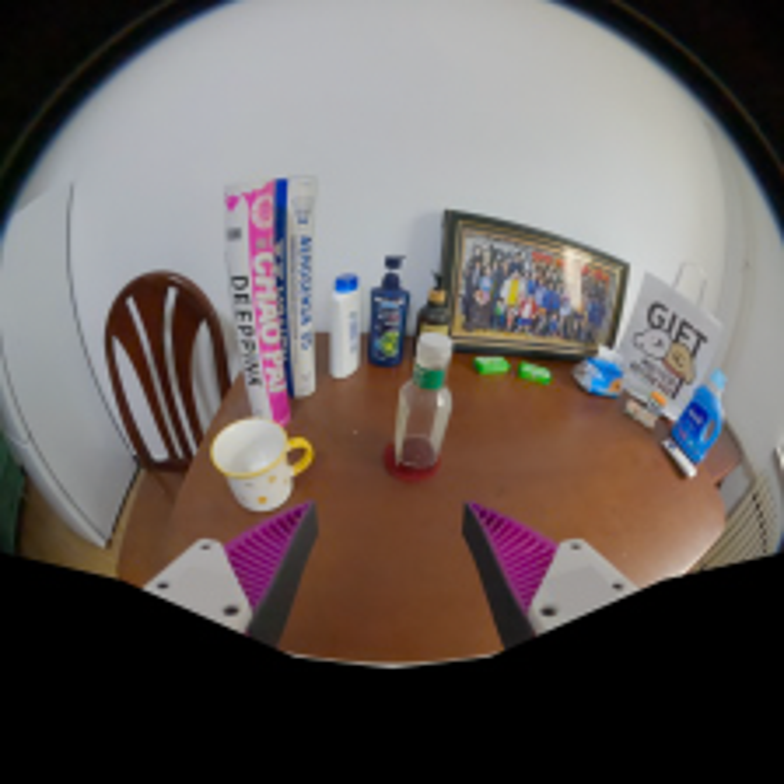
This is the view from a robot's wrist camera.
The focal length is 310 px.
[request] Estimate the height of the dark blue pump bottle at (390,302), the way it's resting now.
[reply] 174 millimetres
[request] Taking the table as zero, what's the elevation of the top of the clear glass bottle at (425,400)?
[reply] 206 millimetres
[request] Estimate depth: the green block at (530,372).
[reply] 676 millimetres
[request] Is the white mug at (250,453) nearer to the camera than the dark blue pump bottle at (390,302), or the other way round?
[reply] The white mug
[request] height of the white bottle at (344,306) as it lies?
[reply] 190 millimetres
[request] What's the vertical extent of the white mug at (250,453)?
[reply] 91 millimetres
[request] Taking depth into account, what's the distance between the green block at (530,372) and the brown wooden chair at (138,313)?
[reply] 992 millimetres
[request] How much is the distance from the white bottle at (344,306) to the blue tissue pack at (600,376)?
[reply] 636 millimetres
